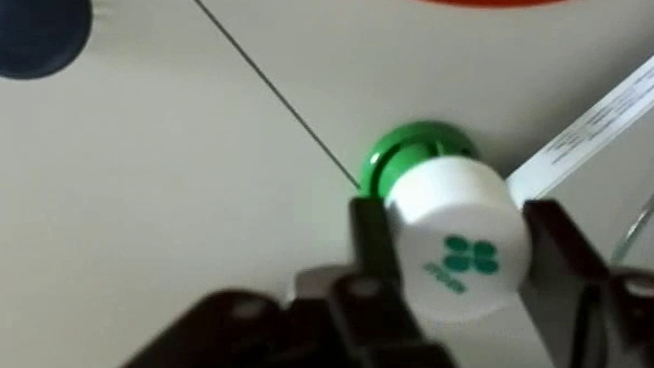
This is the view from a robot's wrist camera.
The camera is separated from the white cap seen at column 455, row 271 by 16.4 centimetres.
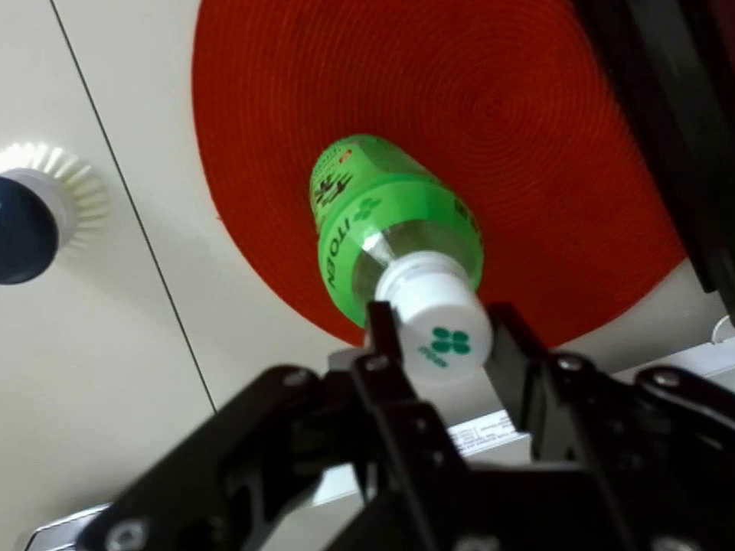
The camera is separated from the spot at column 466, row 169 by 37.2 centimetres.
